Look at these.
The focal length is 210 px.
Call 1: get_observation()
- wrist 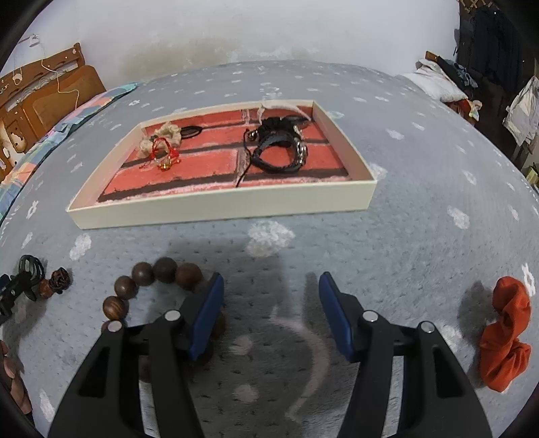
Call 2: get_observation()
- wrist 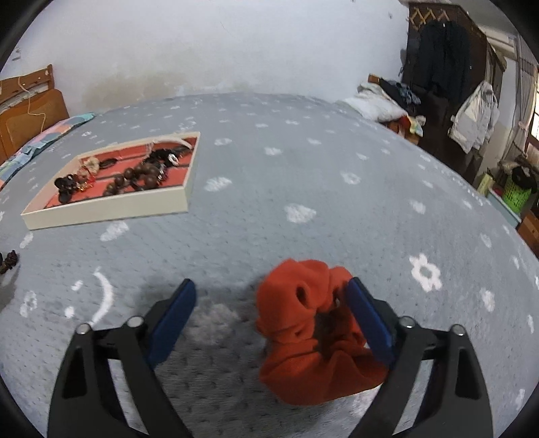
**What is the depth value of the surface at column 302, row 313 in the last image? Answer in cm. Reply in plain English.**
The surface at column 302, row 313 in the last image lies at roughly 9.3 cm from the camera.

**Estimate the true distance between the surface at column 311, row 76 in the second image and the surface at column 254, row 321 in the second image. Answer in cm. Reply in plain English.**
Taking depth into account, the surface at column 311, row 76 in the second image and the surface at column 254, row 321 in the second image are 167.4 cm apart.

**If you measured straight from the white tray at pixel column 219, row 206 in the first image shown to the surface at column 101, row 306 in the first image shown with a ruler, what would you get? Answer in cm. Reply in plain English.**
In the real scene, the white tray at pixel column 219, row 206 in the first image shown and the surface at column 101, row 306 in the first image shown are separated by 13.6 cm, point to point.

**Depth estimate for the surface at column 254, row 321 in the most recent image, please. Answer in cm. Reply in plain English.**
From the lens, the surface at column 254, row 321 in the most recent image is about 13.5 cm away.

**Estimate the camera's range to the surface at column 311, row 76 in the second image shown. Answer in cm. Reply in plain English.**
The distance between the lens and the surface at column 311, row 76 in the second image shown is 128.3 cm.

